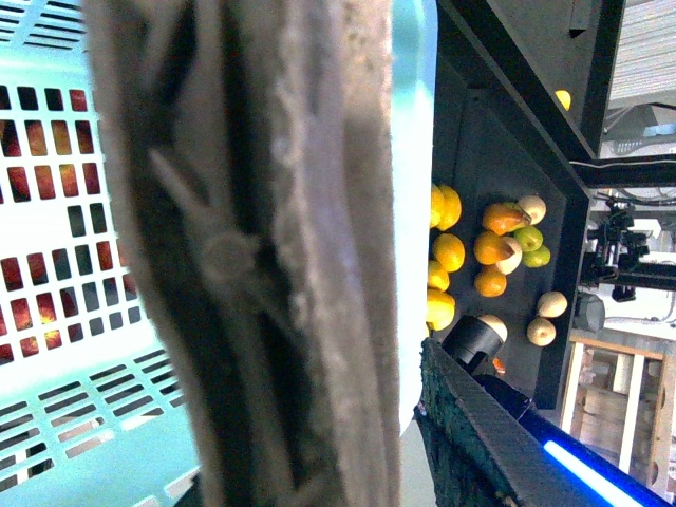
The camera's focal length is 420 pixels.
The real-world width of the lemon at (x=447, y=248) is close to 0.074 meters.
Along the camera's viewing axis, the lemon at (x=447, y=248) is 0.849 meters out.
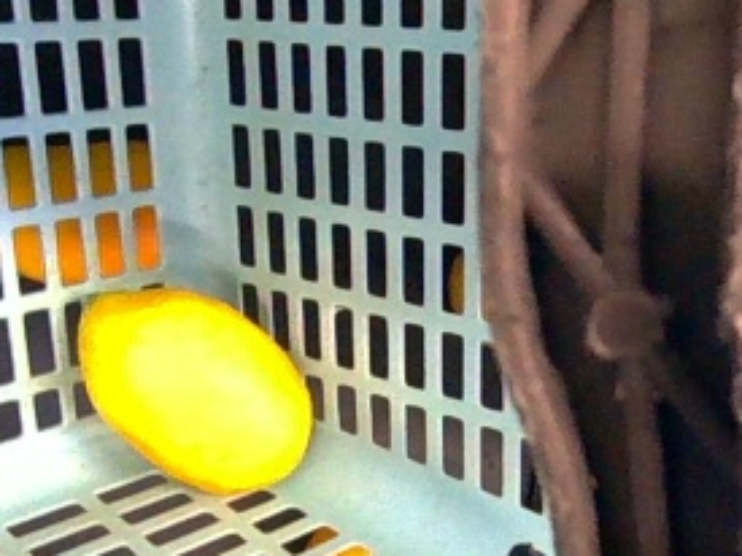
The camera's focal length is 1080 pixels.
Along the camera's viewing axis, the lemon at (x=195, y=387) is 0.321 meters out.
